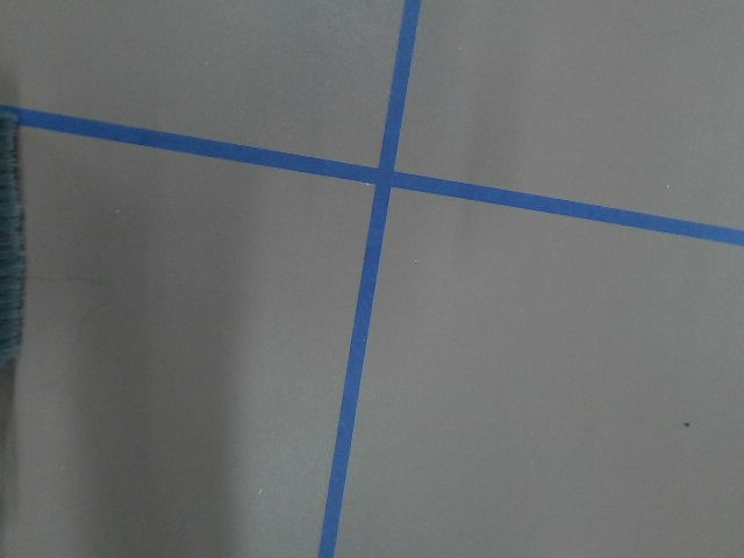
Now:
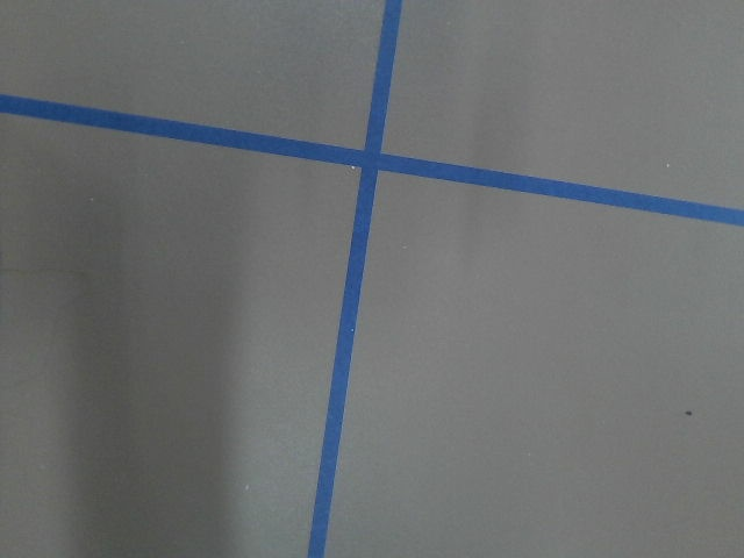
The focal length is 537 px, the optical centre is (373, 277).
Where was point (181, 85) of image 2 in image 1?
[205, 104]
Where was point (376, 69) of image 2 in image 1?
[390, 91]
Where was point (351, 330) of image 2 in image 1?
[363, 340]
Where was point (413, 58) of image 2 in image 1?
[426, 81]
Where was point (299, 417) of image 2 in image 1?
[311, 424]
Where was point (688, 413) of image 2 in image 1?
[686, 424]
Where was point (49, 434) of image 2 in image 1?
[70, 437]
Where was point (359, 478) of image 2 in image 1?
[369, 484]
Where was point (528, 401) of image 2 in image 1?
[532, 411]
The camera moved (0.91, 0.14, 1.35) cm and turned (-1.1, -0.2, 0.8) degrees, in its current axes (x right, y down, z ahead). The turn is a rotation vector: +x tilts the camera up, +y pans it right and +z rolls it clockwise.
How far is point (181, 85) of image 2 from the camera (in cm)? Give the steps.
Same point in image 1: (205, 104)
Lens distortion: small
Without the rotation = (205, 104) rotated by (1.1, 0.2, -0.8) degrees = (204, 95)
Parallax in x = 204 - 181 = 23 px
Pixels from centre = 204 - 373 = -169 px
Depth = (focal length * move right - pixels from centre * move ahead) / parallax = (537 * 0.91 - (-169) * 1.35) / 23 = (488.67 - (-228.15)) / 23 = 716.82 / 23 = 31.2 cm
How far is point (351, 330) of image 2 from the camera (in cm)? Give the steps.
Same point in image 1: (363, 340)
Lens distortion: small
Without the rotation = (363, 340) rotated by (1.1, 0.2, -0.8) degrees = (366, 330)
Parallax in x = 366 - 351 = 15 px
Pixels from centre = 366 - 373 = -7 px
Depth = (focal length * move right - pixels from centre * move ahead) / parallax = (537 * 0.91 - (-7) * 1.35) / 15 = (488.67 - (-9.45)) / 15 = 498.12 / 15 = 33.2 cm
